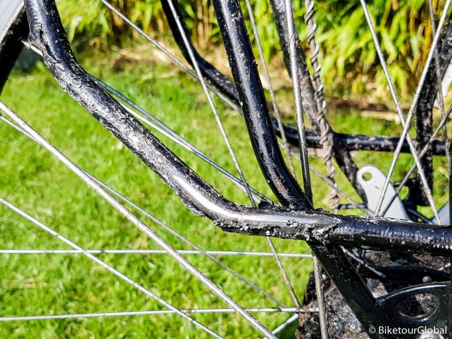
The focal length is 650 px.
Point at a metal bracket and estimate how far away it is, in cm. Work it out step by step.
Pixel: (374, 191)
Edge pixels: (361, 168), (405, 220)
Span in pixels = √((405 − 361)² + (220 − 168)²) = 68 px
Physical span ≈ 3.5 cm
Distance = focal length × physical span ÷ span in pixels = 650 × 3.5 ÷ 68 = 33.5 cm
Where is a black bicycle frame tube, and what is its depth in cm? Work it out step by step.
Pixel: (257, 111)
Edge pixels: (220, 2), (293, 209)
Span in pixels = √((293 − 220)² + (209 − 2)²) = 219 px
Physical span ≈ 8.0 cm
Distance = focal length × physical span ÷ span in pixels = 650 × 8.0 ÷ 219 = 23.7 cm
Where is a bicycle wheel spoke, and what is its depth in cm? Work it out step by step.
Pixel: (164, 129)
Edge pixels: (23, 41), (269, 200)
Span in pixels = √((269 − 23)² + (200 − 41)²) = 293 px
Physical span ≈ 14.2 cm
Distance = focal length × physical span ÷ span in pixels = 650 × 14.2 ÷ 293 = 31.5 cm
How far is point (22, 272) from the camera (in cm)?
41.7
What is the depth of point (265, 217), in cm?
22.2
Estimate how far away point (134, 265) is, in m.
0.43
